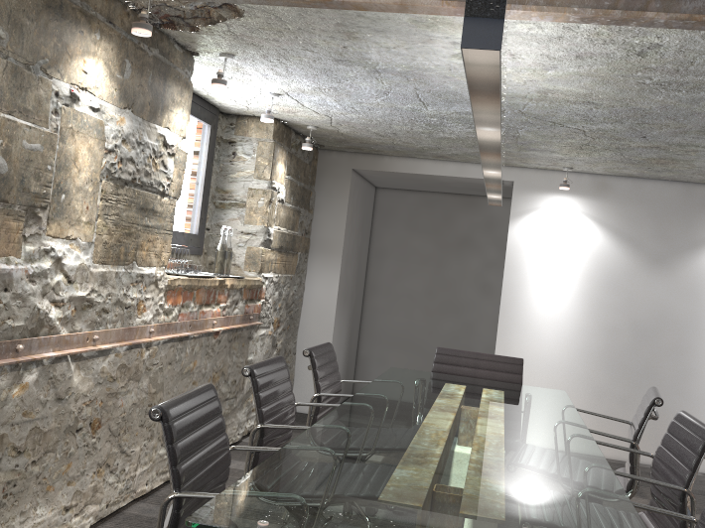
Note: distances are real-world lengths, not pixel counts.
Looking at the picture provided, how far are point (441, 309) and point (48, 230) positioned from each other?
5.64 metres

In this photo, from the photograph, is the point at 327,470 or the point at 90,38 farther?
the point at 90,38

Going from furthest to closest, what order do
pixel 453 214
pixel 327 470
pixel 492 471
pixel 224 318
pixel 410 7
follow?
pixel 453 214 → pixel 224 318 → pixel 410 7 → pixel 492 471 → pixel 327 470

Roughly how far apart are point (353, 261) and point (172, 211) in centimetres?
367

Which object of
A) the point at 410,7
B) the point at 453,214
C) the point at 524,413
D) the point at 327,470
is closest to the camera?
the point at 327,470

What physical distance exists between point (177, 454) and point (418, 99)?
3.04 metres

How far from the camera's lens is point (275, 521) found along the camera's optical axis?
1710 mm

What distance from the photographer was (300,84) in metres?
4.66

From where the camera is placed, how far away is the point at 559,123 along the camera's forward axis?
4.96 m

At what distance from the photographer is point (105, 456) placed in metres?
3.74

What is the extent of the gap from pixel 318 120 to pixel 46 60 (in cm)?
297

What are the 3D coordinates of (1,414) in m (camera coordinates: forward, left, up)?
(2.90, 1.16, -0.50)

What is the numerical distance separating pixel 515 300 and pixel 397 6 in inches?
173

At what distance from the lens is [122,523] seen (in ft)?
12.5

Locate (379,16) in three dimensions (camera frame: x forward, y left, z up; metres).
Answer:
(3.24, -0.10, 0.92)

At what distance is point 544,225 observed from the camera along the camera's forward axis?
687 centimetres

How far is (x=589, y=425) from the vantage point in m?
6.78

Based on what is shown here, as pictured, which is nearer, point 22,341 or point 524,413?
point 22,341

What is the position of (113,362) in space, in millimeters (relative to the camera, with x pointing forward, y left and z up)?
(3712, 1009, -417)

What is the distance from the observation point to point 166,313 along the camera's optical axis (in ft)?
13.9

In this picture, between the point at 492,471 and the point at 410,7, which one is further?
the point at 410,7

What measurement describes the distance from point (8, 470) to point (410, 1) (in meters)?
2.05

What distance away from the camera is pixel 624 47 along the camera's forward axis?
10.8 feet
